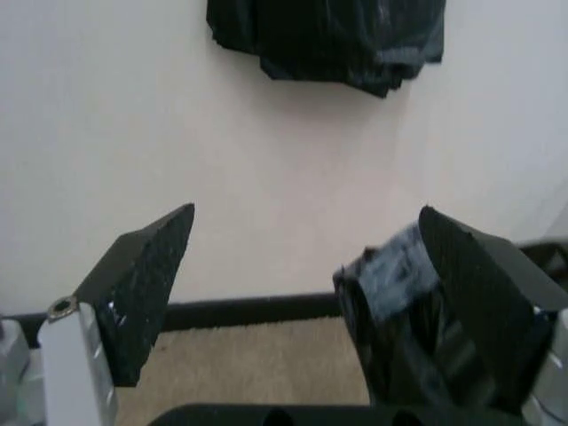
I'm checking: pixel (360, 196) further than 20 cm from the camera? Yes.
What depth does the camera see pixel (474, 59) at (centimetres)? Roughly 52.7 cm.
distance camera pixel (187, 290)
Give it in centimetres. Roughly 53.9 cm.
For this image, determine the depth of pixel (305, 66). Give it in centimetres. Roughly 40.5 cm.
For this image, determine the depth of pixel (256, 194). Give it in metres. Roughly 0.510 m.
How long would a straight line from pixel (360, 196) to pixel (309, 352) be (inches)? Roughly 10.3 in.
